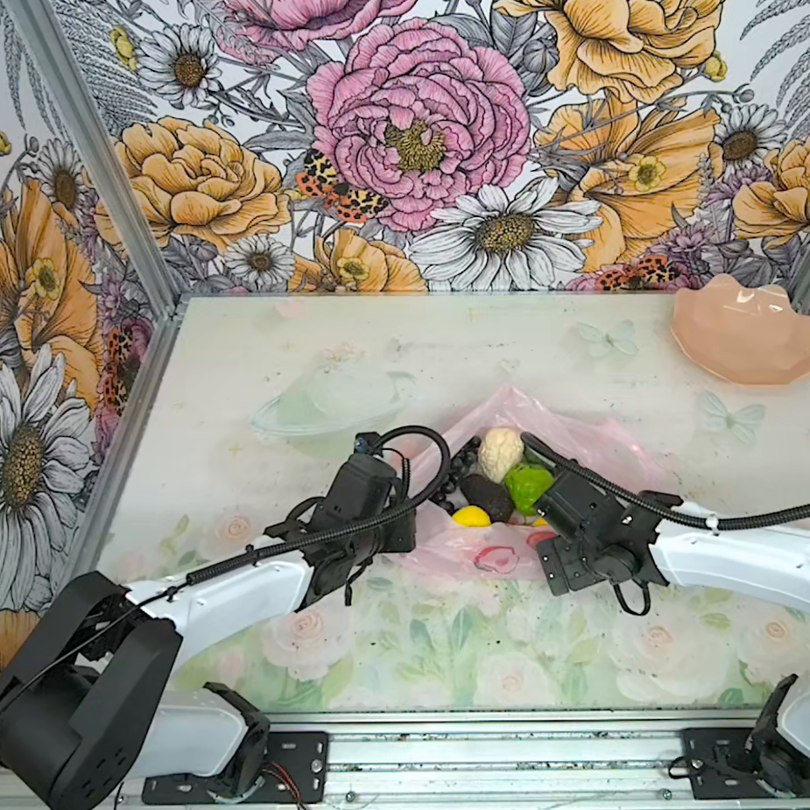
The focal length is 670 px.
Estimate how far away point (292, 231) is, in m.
1.174
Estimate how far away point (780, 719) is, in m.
0.642
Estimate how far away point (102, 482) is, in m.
1.046
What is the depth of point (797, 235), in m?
1.182
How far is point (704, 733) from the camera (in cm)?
77.2
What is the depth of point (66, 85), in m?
0.925
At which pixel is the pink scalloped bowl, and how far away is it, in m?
(745, 335), 1.138 m
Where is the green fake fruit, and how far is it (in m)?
(524, 482), 0.916 m
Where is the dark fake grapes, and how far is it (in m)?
(452, 475), 0.957 m
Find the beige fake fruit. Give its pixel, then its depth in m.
(496, 453), 0.959 m
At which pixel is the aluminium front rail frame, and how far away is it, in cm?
(382, 766), 76.9 cm
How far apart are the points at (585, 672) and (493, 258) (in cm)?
70.3
